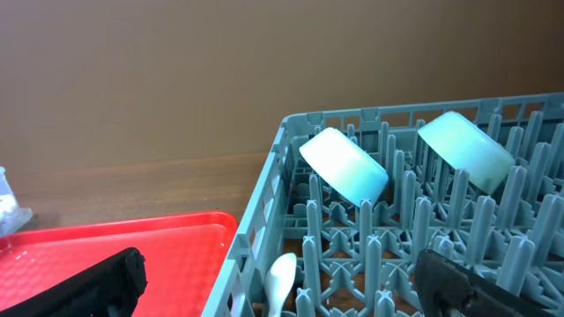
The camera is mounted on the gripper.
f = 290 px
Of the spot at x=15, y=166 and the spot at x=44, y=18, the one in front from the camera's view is the spot at x=44, y=18.
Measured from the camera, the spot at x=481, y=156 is thirty-two centimetres away.
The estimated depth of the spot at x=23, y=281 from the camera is thirty-seven centimetres.
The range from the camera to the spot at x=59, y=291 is six centimetres.
